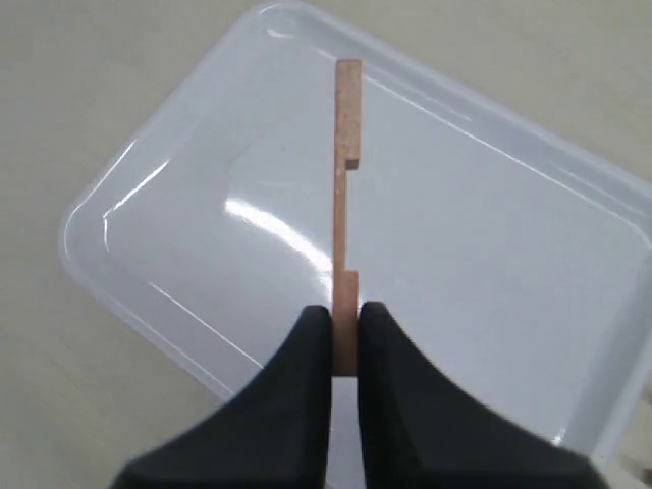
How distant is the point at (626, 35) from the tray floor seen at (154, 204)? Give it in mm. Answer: around 275 millimeters
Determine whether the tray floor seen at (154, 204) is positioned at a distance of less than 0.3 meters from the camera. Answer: yep
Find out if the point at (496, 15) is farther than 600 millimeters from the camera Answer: nope
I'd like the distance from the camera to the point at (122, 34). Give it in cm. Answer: around 29.1 centimeters
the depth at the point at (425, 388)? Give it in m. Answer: around 0.078 meters
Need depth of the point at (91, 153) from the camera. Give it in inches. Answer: around 10.4 inches
